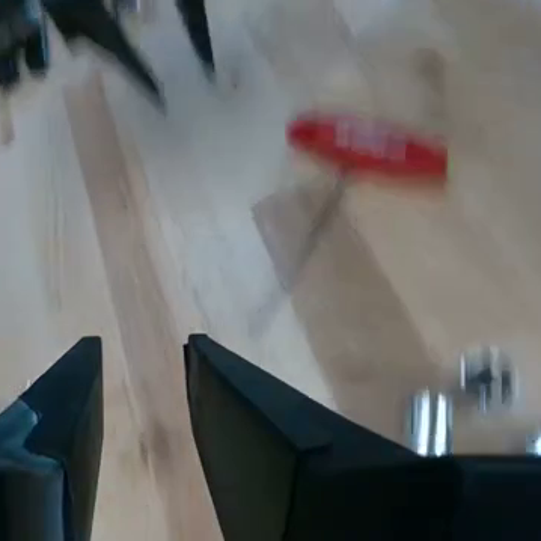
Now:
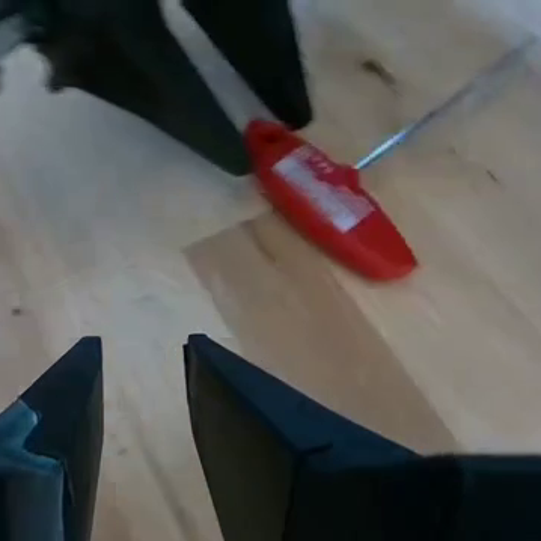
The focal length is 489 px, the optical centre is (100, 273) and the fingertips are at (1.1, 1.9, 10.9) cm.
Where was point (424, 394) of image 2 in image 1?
[408, 314]
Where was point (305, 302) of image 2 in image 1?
[328, 242]
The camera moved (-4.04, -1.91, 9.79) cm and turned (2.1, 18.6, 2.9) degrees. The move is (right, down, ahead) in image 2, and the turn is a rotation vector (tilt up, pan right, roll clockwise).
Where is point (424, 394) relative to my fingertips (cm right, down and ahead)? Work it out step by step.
Match in image 1: (408, 314)
Lens distortion: small
With the camera's turn undone = (408, 314) rotated by (-2.1, -18.6, -2.9) degrees = (221, 316)
Shift in x = 221 − 424 = -203 px
Pixels from centre = 221 − 100 = 121 px
Depth = (focal length × move right − pixels from centre × move ahead) ÷ shift = (489 × (-4.04) − 121 × 9.79) ÷ (-203) = (-1975.56 − 1184.59) ÷ (-203) = -3160.15 ÷ (-203) = 15.6 cm
Right of the camera = (x − centre x) × depth ÷ focal length = (424 − 100) × 15.6 ÷ 489 = 10.3 cm
Down from the camera = (y − centre y) × depth ÷ focal length = (394 − 273) × 15.6 ÷ 489 = 3.9 cm
From the fingertips = (right, down, depth) − fingertips = (10.3, 3.9, 15.6) − (1.1, 1.9, 10.9) = (9.2, 2.0, 4.7) cm
Between the fingers? no
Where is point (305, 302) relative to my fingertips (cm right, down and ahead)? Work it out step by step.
Match in image 1: (328, 242)
Lens distortion: small
With the camera's turn undone = (328, 242) rotated by (-2.1, -18.6, -2.9) degrees = (153, 255)
Shift in x = 153 − 305 = -152 px
Pixels from centre = 153 − 100 = 53 px
Depth = (focal length × move right − pixels from centre × move ahead) ÷ shift = (489 × (-4.04) − 53 × 9.79) ÷ (-152) = (-1975.56 − 518.87) ÷ (-152) = -2494.43 ÷ (-152) = 16.4 cm
Right of the camera = (x − centre x) × depth ÷ focal length = (305 − 100) × 16.4 ÷ 489 = 6.9 cm
Down from the camera = (y − centre y) × depth ÷ focal length = (302 − 273) × 16.4 ÷ 489 = 1.0 cm
From the fingertips = (right, down, depth) − fingertips = (6.9, 1.0, 16.4) − (1.1, 1.9, 10.9) = (5.8, -0.9, 5.5) cm
Between the fingers? no
